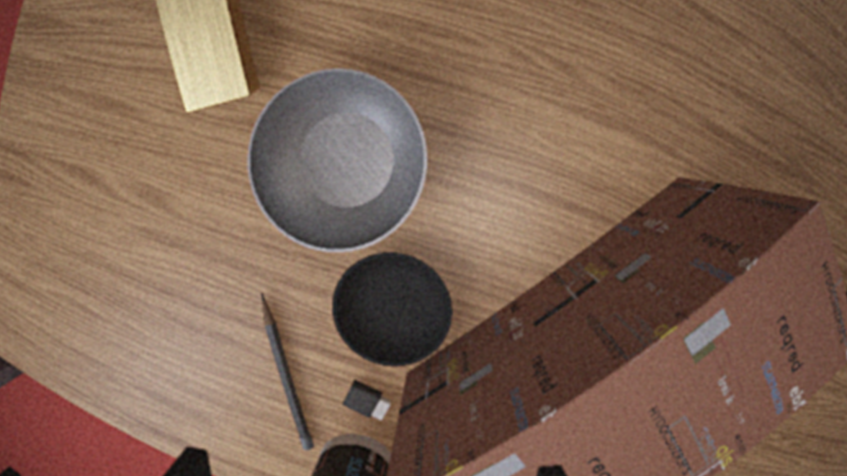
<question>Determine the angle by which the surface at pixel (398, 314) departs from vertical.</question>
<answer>About 90°.</answer>
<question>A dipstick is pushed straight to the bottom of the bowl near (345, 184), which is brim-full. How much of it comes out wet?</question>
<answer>About 0.04m.</answer>
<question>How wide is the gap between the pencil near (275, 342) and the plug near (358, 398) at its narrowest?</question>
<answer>About 0.04m.</answer>
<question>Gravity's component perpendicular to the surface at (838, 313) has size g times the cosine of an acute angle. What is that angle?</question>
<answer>About 0°.</answer>
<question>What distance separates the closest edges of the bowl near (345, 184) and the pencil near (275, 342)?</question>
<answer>About 0.07m.</answer>
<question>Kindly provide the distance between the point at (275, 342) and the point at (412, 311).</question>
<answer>About 0.11m.</answer>
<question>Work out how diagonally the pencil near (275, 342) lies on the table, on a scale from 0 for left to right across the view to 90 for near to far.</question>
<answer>About 80°.</answer>
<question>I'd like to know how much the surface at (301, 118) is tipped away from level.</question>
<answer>About 40°.</answer>
